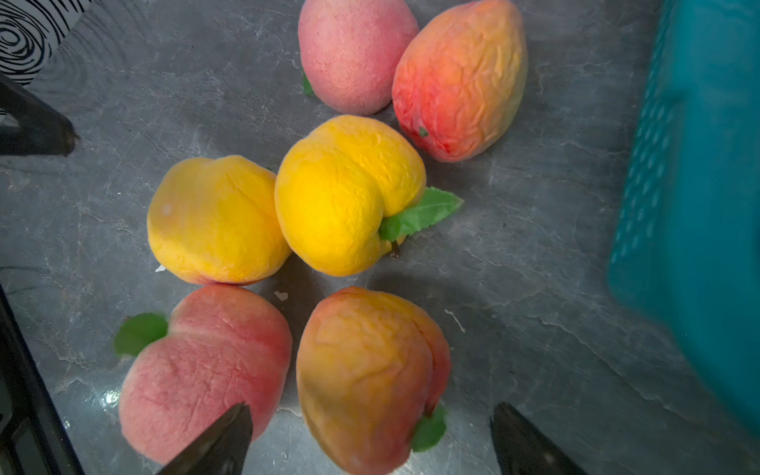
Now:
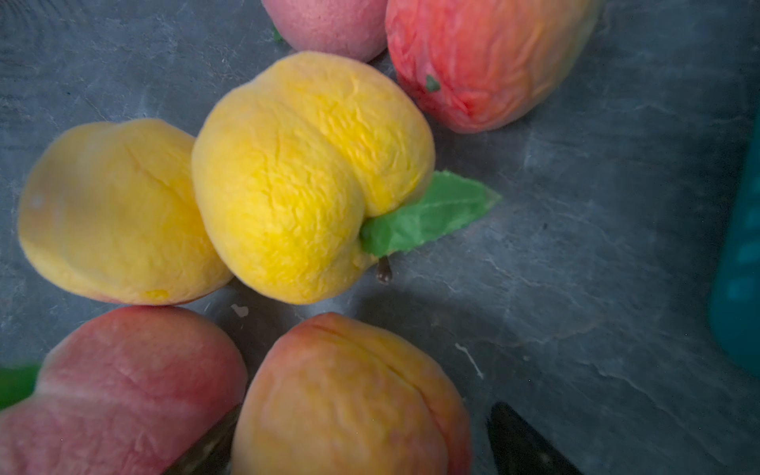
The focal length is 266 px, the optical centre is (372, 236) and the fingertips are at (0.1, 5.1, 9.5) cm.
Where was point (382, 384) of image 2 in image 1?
[389, 314]
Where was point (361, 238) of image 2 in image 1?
[380, 231]
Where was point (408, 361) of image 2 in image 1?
[405, 307]
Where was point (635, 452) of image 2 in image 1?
[566, 374]
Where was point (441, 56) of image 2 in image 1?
[428, 118]
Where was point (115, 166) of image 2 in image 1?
[221, 187]
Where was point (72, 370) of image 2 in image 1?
[194, 318]
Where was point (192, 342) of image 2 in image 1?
[261, 307]
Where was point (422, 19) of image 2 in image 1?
[416, 96]
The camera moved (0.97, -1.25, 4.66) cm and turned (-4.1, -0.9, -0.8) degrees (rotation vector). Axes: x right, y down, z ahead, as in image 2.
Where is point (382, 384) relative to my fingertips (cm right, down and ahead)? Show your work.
In image 1: (389, 314)
Lens distortion: small
Corrected for the turn = (389, 314) rotated by (4.1, 0.9, 0.8) degrees = (392, 294)
Parallax in y = 294 - 384 = -90 px
Pixels from centre = 294 - 236 = 58 px
Depth = (focal length * move down - pixels from centre * move ahead) / parallax = (266 * (-1.25) - 58 * 4.66) / (-90) = (-332.5 - 270.28) / (-90) = -602.78 / (-90) = 6.7 cm
Right of the camera ≈ 0.3 cm
Down from the camera ≈ 3.5 cm
Offset = (right, down, depth) - fingertips = (0.3, 3.5, 6.7) - (0.1, 5.1, 9.5) = (0.2, -1.6, -2.8) cm
If I closed now, would that point be between the fingertips? no
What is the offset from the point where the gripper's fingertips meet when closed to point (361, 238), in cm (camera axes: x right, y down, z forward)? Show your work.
In image 1: (380, 231)
Lens distortion: small
Corrected for the turn = (380, 231) rotated by (4.1, 0.9, 0.8) degrees = (384, 212)
Parallax in y = 212 - 238 = -26 px
Pixels from centre = 212 - 236 = -24 px
Depth = (focal length * move down - pixels from centre * move ahead) / parallax = (266 * (-1.25) - (-24) * 4.66) / (-26) = (-332.5 - (-111.84)) / (-26) = -220.66 / (-26) = 8.5 cm
Right of the camera = (x - centre x) * depth / focal length = (361 - 372) * 8.5 / 266 = -0.4 cm
Down from the camera = (y - centre y) * depth / focal length = (238 - 236) * 8.5 / 266 = 0.1 cm
Offset = (right, down, depth) - fingertips = (-0.4, 0.1, 8.5) - (0.1, 5.1, 9.5) = (-0.5, -5.0, -1.0) cm
If I closed now, would that point be between the fingertips? no
